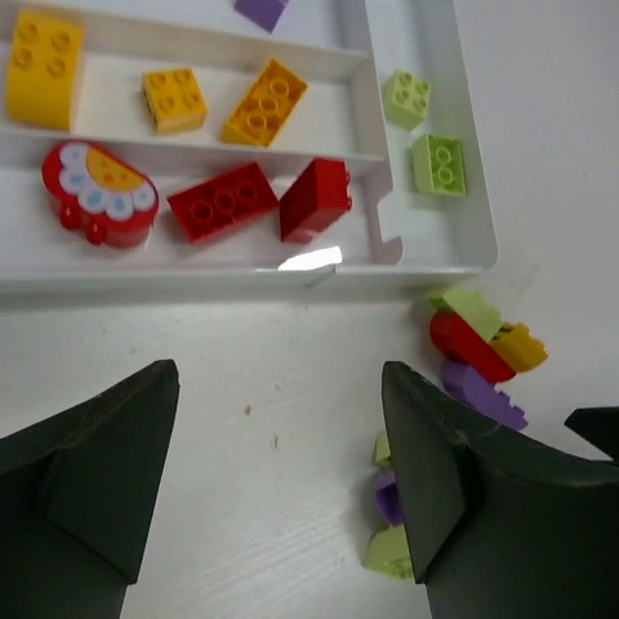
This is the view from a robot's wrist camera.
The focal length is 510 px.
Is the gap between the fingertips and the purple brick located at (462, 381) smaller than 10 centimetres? No
